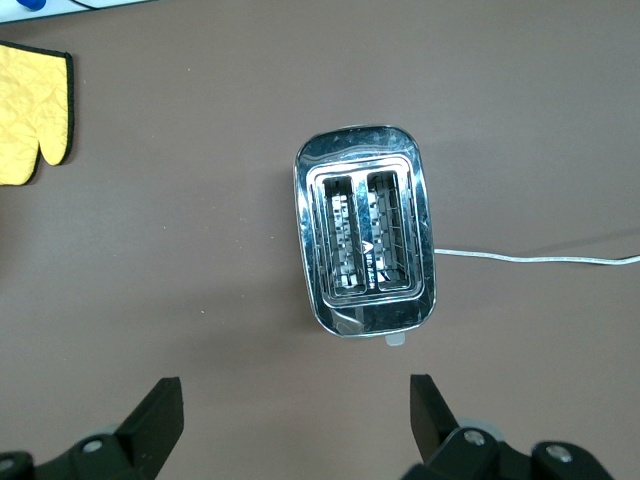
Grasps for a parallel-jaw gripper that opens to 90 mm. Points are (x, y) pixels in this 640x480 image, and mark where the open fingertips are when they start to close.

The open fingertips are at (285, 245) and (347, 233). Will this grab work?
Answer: Yes

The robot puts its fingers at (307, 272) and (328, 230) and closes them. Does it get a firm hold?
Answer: No

